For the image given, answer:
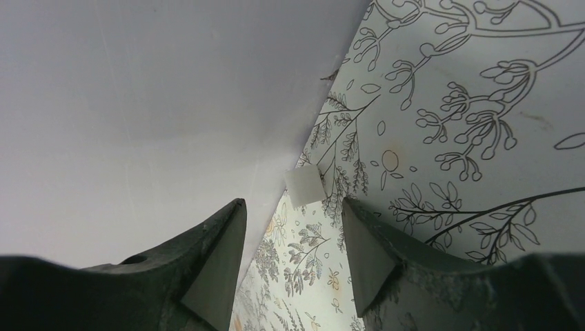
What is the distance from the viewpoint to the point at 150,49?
0.095 m

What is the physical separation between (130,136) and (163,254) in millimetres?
63

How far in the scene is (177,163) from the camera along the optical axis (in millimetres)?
147

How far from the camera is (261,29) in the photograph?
4.21 inches

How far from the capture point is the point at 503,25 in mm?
76

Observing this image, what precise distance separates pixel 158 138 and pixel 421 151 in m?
0.106

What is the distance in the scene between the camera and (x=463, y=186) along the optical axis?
3.74 inches

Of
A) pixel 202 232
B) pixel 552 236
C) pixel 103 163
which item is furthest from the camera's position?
pixel 103 163

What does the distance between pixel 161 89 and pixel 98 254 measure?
0.438ft

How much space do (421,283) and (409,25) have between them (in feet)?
0.280

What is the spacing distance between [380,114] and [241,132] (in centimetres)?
6.8

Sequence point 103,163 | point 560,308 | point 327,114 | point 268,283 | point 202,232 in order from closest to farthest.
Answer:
point 560,308 < point 202,232 < point 103,163 < point 327,114 < point 268,283

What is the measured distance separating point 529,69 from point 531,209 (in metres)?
0.036

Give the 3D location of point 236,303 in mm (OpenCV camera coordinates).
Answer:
(-94, 215, 476)

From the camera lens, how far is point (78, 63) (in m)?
0.089

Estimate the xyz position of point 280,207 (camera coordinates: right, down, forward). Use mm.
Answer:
(-12, 30, 235)

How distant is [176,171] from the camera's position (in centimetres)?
15.1

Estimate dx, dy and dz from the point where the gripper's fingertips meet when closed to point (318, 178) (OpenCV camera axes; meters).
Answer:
(0.014, -0.013, 0.020)

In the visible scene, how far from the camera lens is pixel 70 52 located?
0.085 m

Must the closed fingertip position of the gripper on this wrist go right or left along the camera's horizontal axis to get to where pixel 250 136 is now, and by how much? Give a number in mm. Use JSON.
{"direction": "left", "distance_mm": 23}

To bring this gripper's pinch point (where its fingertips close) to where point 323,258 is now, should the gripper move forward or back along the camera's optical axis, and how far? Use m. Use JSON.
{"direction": "forward", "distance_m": 0.038}

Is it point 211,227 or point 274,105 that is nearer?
point 211,227

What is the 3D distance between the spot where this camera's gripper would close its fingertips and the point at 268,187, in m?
0.065

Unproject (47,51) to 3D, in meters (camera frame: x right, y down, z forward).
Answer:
(-0.070, -0.033, 0.083)

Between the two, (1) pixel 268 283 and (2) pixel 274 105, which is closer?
(2) pixel 274 105

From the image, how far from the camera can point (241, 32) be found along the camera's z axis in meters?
0.105

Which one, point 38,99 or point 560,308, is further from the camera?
point 38,99
